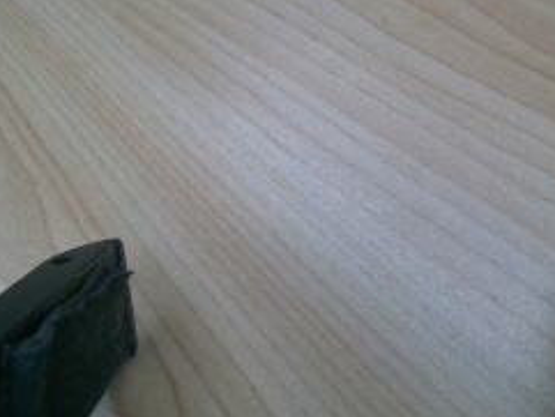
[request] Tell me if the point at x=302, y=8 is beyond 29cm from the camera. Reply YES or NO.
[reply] NO
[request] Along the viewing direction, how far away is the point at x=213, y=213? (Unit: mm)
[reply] 111
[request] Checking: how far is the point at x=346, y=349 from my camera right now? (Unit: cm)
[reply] 9.5
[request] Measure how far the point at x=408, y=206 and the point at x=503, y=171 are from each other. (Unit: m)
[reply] 0.024
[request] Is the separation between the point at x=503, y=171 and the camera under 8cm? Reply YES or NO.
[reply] NO
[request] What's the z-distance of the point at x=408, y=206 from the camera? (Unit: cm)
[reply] 10.7
